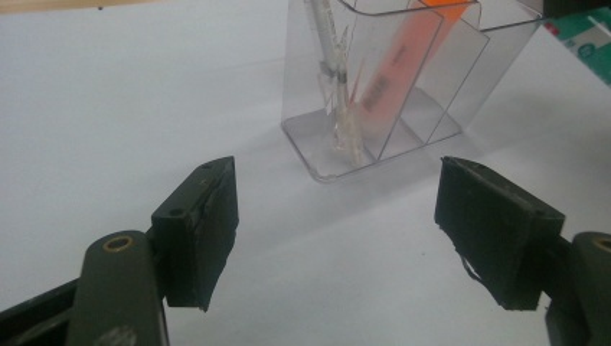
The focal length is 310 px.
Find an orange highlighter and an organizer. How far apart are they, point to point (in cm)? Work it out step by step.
Orange highlighter: pixel (421, 30), depth ≈ 13.1 cm
Organizer: pixel (398, 62), depth ≈ 14.1 cm
Difference in the image plane ≈ 1.2 cm
Depth difference = 14.1 - 13.1 = 1.0 cm
Distance = sqrt(difference in the image plane^2 + depth difference^2) = sqrt(1.2^2 + 1.0^2) = 1.6 cm
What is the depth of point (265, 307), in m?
0.14
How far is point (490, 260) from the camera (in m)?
0.08
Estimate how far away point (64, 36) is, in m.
0.26
